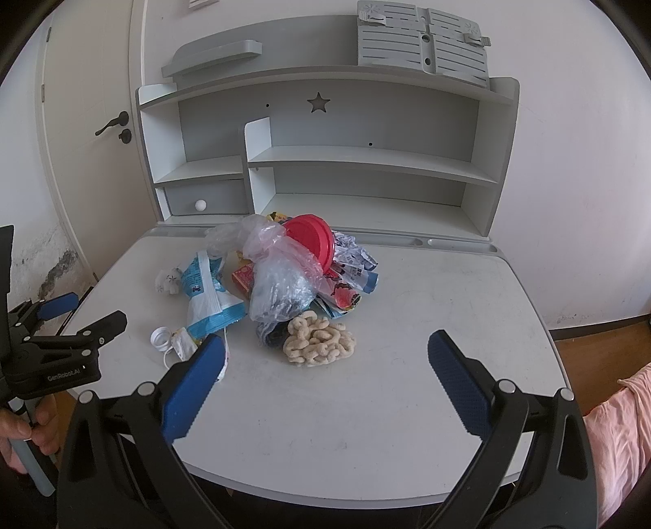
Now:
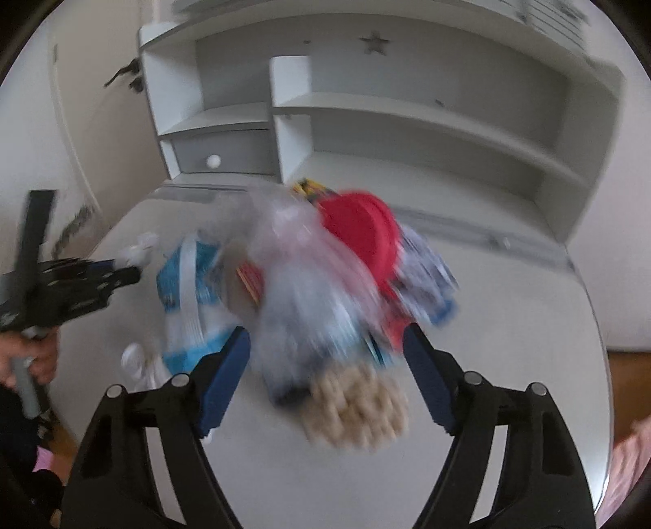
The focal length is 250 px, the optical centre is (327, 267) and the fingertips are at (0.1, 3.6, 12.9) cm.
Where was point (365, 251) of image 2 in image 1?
[313, 248]
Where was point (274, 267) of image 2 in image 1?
[260, 262]
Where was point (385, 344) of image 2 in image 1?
[333, 305]
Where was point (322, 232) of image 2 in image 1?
[286, 239]
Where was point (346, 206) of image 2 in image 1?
[298, 223]
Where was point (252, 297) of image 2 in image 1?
[244, 288]
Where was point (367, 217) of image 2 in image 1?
[312, 229]
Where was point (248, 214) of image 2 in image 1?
[241, 233]
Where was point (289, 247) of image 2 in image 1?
[268, 248]
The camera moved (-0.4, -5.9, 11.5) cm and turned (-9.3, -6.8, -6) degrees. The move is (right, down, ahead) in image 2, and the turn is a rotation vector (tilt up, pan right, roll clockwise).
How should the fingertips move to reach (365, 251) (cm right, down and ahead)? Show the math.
Match in image 1: (313, 248)
Lens distortion: small
With the camera's turn undone = (313, 248) rotated by (9.3, 6.8, 6) degrees = (347, 206)
Parallax in y = 206 - 251 = -45 px
Pixels from centre = 206 - 267 = -61 px
Depth = (focal length × move down - pixels from centre × move ahead) / parallax = (250 × (-5.9) - (-61) × 11.5) / (-45) = (-1475 - (-701.5)) / (-45) = -773.5 / (-45) = 17.2 cm
Right of the camera = (x - centre x) × depth / focal length = (365 - 327) × 17.2 / 250 = 2.6 cm
Down from the camera = (y - centre y) × depth / focal length = (251 - 267) × 17.2 / 250 = -1.1 cm
From the fingertips = (right, down, depth) - fingertips = (2.6, -1.1, 17.2) - (0.1, 3.6, 12.9) = (2.5, -4.7, 4.3) cm
Is that point where the fingertips would close? no
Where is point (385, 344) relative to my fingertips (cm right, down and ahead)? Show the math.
Match in image 1: (333, 305)
Lens distortion: small
With the camera's turn undone = (333, 305) rotated by (9.3, 6.8, 6) degrees = (361, 266)
Parallax in y = 266 - 344 = -78 px
Pixels from centre = 266 - 267 = -1 px
Depth = (focal length × move down - pixels from centre × move ahead) / parallax = (250 × (-5.9) - (-1) × 11.5) / (-78) = (-1475 - (-11.5)) / (-78) = -1463.5 / (-78) = 18.8 cm
Right of the camera ≈ 4.6 cm
Down from the camera ≈ 6.1 cm
From the fingertips = (right, down, depth) - fingertips = (4.6, 6.1, 18.8) - (0.1, 3.6, 12.9) = (4.5, 2.5, 5.9) cm
Is that point where the fingertips would close? no
